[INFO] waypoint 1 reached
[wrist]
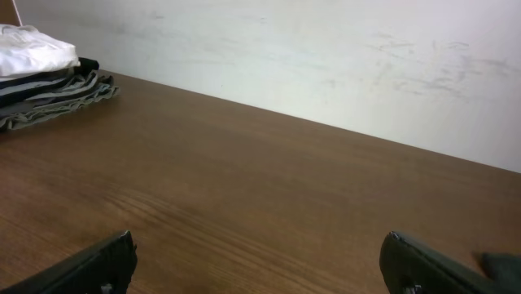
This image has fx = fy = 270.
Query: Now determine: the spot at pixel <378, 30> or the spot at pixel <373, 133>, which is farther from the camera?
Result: spot at pixel <373, 133>
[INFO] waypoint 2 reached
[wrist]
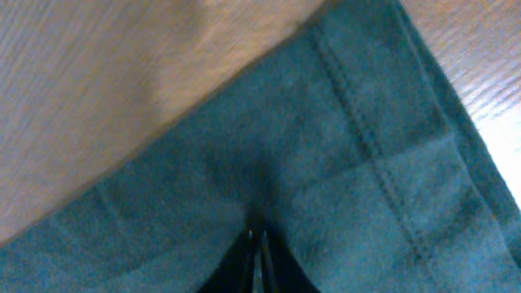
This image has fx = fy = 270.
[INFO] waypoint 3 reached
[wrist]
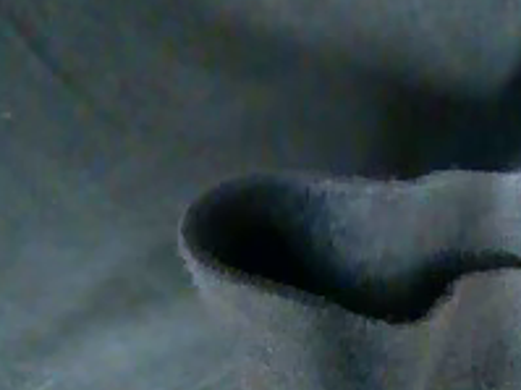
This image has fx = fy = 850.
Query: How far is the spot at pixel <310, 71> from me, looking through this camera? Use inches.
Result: 6.6
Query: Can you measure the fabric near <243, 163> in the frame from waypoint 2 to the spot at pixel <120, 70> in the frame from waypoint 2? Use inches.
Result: 2.3
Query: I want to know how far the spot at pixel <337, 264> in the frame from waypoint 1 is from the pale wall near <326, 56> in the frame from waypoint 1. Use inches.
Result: 16.4
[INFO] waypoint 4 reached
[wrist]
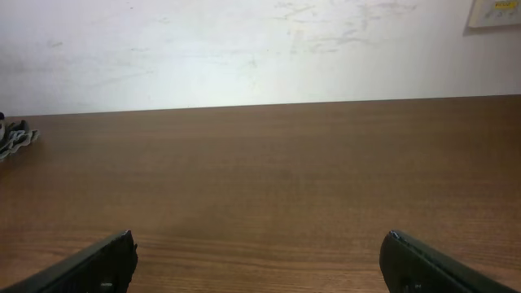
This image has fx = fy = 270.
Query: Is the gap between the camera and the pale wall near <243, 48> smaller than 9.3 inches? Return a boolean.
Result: false
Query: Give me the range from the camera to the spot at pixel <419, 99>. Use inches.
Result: 22.7
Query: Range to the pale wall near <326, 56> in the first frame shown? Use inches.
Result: 21.9
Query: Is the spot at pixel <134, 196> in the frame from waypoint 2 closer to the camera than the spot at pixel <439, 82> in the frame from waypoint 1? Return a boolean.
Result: true
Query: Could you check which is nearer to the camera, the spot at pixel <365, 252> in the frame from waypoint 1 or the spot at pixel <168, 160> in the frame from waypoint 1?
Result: spot at pixel <365, 252> in the frame from waypoint 1
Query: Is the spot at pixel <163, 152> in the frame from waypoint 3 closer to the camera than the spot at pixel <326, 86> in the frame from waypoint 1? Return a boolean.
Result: true
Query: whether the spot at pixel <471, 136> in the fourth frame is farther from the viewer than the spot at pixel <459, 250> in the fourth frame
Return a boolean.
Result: true
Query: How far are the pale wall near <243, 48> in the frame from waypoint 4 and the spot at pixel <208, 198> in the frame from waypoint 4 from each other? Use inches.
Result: 13.5
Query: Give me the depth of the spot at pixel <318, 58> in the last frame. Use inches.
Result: 22.0
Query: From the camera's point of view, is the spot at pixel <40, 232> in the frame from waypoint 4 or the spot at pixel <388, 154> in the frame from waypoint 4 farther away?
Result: spot at pixel <388, 154> in the frame from waypoint 4
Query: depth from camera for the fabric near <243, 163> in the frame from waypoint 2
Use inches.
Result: 3.7
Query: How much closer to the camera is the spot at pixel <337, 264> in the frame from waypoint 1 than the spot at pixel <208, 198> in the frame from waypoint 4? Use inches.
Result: 2.9
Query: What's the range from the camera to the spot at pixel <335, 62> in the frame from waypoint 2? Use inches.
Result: 3.2
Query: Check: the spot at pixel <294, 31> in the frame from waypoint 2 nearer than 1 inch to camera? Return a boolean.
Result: false
